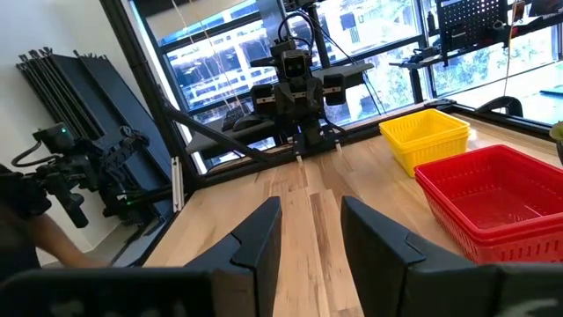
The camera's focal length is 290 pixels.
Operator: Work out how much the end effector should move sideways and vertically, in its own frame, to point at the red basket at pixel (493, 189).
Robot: It's 10.9 inches right and 4.7 inches down in the gripper's frame.
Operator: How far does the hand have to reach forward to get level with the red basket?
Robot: The red basket: 10.0 inches.
